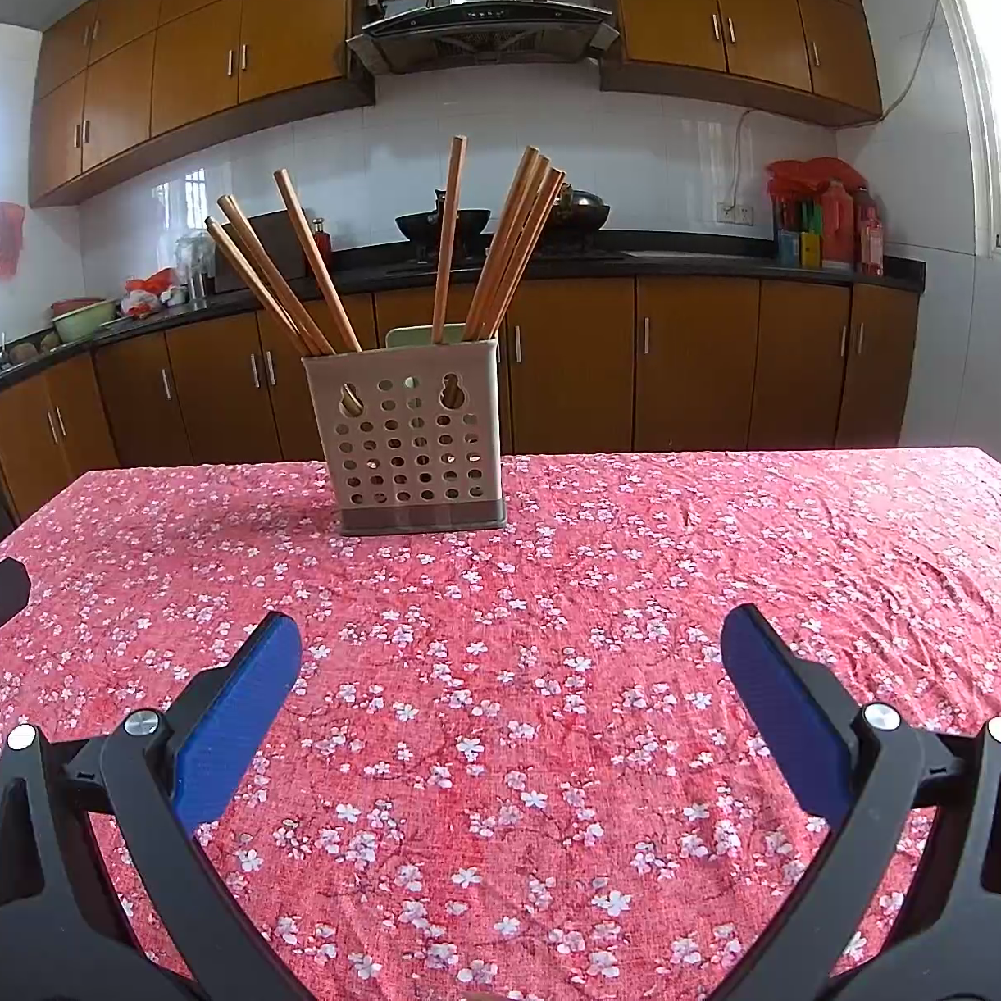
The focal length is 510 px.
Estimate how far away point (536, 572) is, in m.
0.328
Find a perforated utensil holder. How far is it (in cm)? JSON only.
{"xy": [406, 418], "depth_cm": 33.7}
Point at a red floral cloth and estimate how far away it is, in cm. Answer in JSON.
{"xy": [515, 776], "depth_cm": 19.1}
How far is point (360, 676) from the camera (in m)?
0.246
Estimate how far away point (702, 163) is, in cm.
167.4
